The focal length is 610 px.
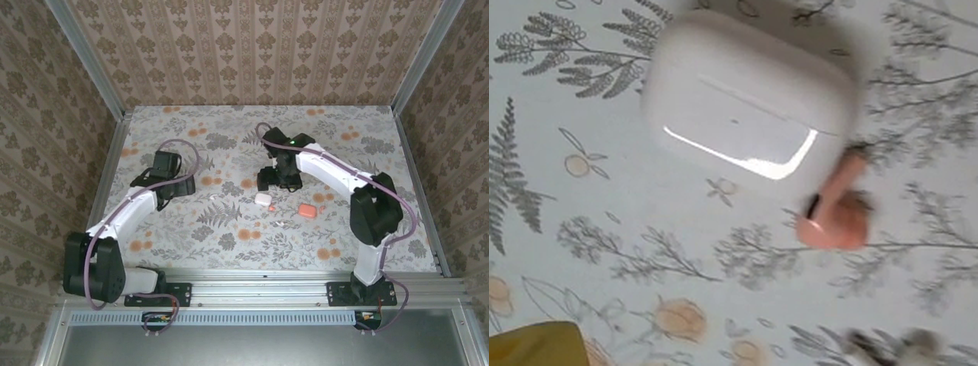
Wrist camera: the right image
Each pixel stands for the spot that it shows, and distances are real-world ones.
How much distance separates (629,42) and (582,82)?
22mm

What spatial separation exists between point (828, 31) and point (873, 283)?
84mm

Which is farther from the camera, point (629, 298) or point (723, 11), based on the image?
point (629, 298)

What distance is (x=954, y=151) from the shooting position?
17.1cm

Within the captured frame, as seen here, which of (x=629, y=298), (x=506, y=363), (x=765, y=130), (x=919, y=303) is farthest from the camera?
(x=629, y=298)

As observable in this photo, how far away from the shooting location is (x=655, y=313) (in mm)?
230

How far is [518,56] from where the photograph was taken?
202mm

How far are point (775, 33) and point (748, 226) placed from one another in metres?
0.065

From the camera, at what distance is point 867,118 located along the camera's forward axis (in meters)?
0.175

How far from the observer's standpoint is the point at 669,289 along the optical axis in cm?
22.3

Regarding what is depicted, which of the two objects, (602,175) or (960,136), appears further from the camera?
(602,175)

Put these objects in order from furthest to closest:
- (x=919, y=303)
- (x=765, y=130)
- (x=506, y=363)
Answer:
(x=919, y=303) > (x=765, y=130) > (x=506, y=363)

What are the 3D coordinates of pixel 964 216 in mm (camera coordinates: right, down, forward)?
(71, 11, 179)

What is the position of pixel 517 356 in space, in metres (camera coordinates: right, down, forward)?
(-0.027, 0.022, 0.085)

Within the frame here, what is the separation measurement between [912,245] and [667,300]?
0.090m

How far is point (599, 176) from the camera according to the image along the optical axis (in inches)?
8.34

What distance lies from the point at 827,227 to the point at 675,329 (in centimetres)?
8.0

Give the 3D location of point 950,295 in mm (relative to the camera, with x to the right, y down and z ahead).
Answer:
(70, 37, 192)

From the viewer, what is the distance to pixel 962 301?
191 mm

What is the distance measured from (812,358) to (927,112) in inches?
3.91

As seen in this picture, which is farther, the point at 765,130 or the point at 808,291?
the point at 808,291

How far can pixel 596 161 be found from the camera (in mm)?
209

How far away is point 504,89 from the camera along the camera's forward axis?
20.8 cm
